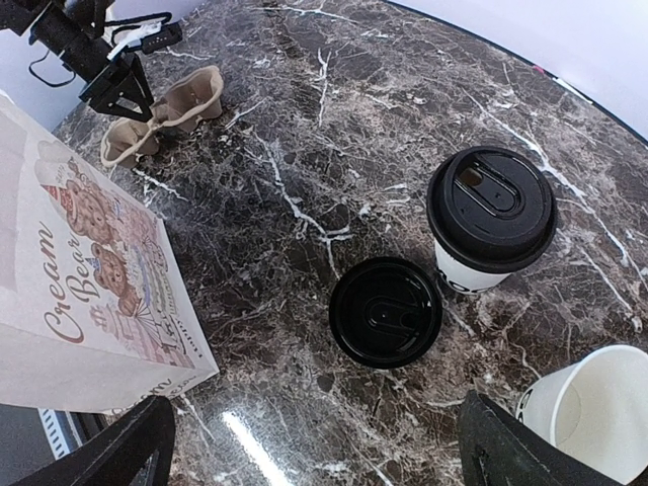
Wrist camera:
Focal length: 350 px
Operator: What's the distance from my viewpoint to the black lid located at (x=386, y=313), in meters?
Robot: about 0.277 m
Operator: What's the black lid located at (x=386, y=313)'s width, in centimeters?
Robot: about 8.7 cm
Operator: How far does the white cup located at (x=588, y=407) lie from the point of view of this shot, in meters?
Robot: about 0.204 m
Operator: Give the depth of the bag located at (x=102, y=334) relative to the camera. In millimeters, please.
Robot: about 184 mm
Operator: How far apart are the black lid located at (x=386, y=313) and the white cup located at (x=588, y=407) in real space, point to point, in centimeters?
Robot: about 20.1 cm
